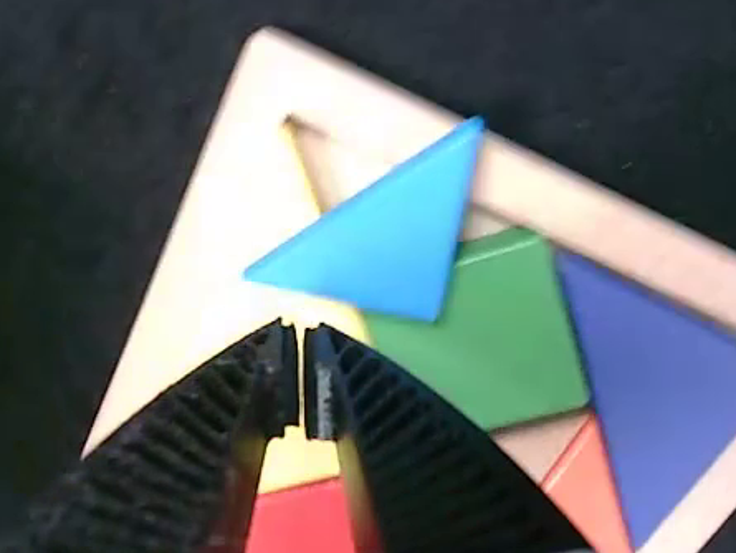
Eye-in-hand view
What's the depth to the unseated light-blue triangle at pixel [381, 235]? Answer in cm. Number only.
13.6
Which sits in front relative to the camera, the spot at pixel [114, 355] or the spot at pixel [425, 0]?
spot at pixel [425, 0]
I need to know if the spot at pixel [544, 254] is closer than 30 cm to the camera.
Yes
